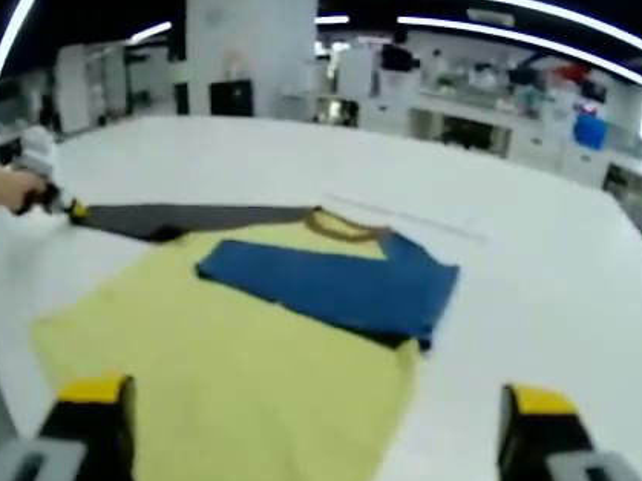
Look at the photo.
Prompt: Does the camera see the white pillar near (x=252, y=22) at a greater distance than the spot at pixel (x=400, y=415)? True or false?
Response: true

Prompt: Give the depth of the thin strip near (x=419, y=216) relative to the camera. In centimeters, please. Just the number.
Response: 52

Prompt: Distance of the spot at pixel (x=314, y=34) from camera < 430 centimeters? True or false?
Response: true

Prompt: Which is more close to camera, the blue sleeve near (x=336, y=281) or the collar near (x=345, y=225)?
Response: blue sleeve

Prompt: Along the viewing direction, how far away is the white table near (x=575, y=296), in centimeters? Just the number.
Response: 33

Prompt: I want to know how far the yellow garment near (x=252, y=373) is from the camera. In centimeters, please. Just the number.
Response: 25

